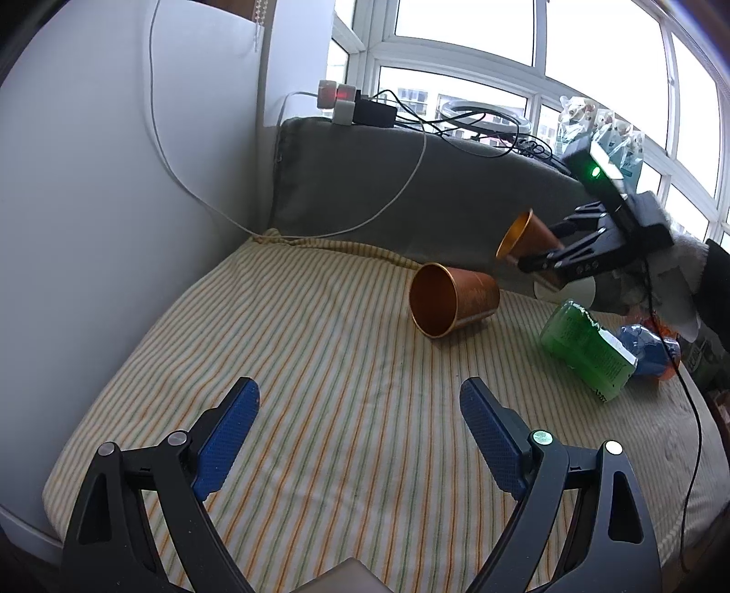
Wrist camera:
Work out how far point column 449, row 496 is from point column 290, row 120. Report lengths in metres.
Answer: 0.513 m
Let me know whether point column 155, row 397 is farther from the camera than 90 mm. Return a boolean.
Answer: true
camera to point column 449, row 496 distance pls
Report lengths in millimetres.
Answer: 144 mm
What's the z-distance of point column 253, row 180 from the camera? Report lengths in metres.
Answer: 0.439 m
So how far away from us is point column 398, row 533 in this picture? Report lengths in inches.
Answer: 4.9 in
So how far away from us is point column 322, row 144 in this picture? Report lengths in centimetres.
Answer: 38.5 cm
